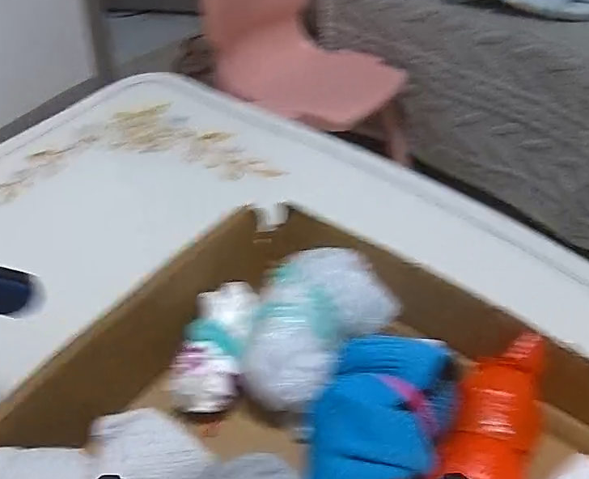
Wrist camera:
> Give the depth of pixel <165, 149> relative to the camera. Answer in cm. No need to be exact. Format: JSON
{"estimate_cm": 43}
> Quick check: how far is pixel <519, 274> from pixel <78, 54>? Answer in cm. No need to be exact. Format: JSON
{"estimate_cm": 133}
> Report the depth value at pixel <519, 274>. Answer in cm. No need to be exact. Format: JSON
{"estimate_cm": 33}
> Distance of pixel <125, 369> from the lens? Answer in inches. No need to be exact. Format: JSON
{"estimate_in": 10}
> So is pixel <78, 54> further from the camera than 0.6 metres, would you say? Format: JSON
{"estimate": true}
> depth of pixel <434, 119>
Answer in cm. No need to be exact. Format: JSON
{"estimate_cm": 109}
